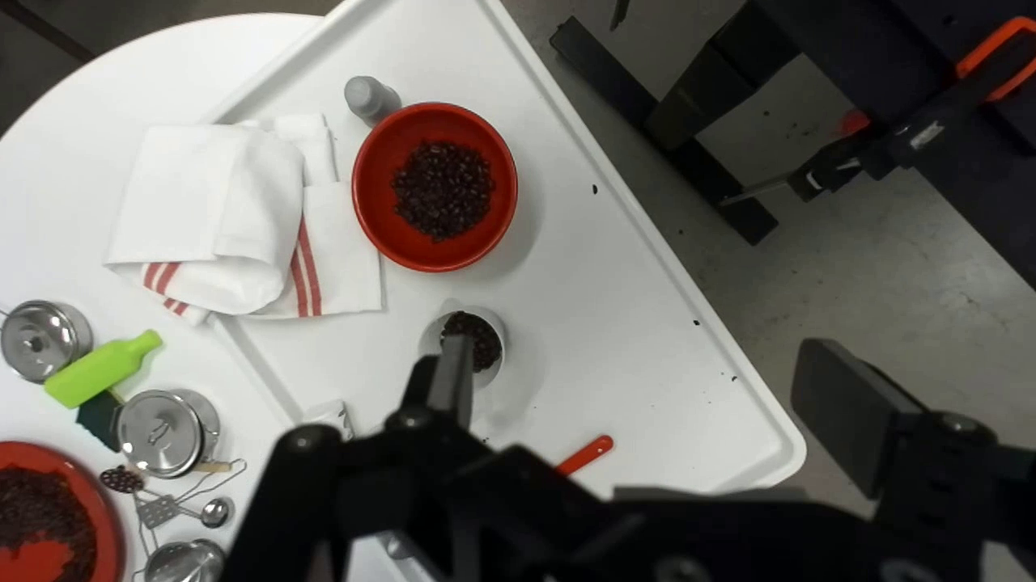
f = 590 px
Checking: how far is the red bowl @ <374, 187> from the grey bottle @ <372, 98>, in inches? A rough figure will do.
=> 3
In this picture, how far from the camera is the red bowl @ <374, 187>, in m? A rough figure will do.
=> 0.61
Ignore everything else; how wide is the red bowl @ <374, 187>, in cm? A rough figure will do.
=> 16
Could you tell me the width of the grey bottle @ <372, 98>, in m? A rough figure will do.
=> 0.05
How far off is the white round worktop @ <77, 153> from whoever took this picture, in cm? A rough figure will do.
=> 68
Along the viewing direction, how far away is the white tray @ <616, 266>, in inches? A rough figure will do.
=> 24
